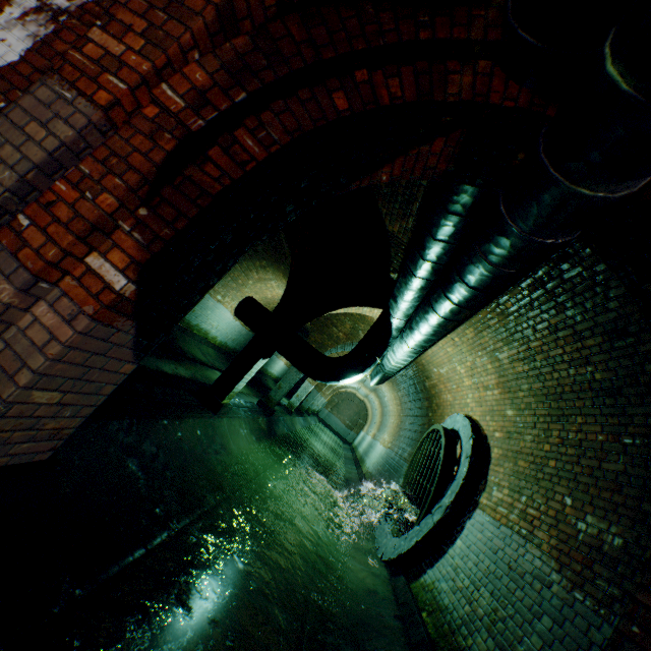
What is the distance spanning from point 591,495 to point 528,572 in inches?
41.6

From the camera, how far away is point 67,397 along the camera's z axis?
6.41ft

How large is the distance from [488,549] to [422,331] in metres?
3.03

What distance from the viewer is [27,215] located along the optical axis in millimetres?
1729

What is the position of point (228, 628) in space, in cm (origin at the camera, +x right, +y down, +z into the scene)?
(-87, 271, 291)

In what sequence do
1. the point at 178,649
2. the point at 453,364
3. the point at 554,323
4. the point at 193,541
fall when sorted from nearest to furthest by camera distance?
the point at 178,649 < the point at 193,541 < the point at 554,323 < the point at 453,364

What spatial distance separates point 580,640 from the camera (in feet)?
8.52

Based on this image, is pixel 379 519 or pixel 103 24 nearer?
pixel 103 24

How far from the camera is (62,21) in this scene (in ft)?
7.45

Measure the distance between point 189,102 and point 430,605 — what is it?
6.24 metres

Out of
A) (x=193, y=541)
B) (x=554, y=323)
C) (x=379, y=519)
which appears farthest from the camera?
(x=379, y=519)

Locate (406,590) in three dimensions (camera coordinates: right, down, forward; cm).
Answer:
(127, 416, 511)

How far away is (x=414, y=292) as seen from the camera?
16.9 feet

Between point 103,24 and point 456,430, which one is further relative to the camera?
point 456,430

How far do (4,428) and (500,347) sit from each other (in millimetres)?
5919

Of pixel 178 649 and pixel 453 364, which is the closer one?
pixel 178 649

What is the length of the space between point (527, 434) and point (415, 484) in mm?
3203

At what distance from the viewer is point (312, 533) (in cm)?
636

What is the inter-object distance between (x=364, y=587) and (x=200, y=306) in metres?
10.9

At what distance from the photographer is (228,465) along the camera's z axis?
5699 mm

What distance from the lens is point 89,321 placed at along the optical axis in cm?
172

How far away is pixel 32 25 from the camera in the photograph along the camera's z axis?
2273 millimetres

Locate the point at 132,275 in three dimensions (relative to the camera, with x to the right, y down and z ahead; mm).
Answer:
(-1055, -276, 1781)
